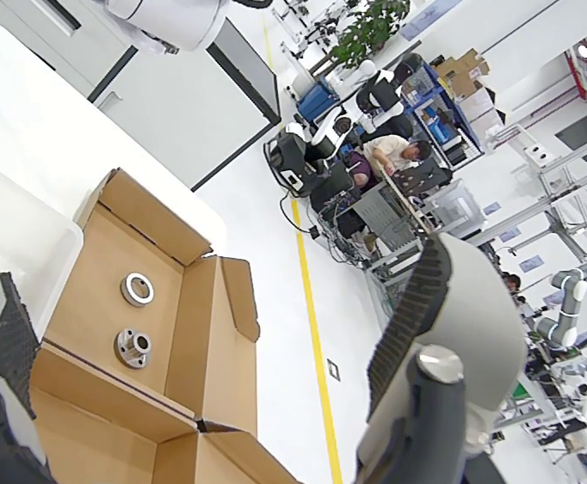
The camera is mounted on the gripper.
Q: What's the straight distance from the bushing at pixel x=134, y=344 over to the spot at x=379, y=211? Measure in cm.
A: Looks like 412.0 cm.
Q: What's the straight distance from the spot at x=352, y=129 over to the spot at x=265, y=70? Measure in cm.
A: Looks like 331.3 cm.
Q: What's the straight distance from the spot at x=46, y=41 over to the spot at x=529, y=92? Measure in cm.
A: Looks like 774.0 cm.
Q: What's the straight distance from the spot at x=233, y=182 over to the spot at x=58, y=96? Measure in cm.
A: Looks like 235.9 cm.
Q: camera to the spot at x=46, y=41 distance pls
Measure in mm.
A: It's about 923 mm away.
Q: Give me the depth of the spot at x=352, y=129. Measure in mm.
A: Depth: 4422 mm.
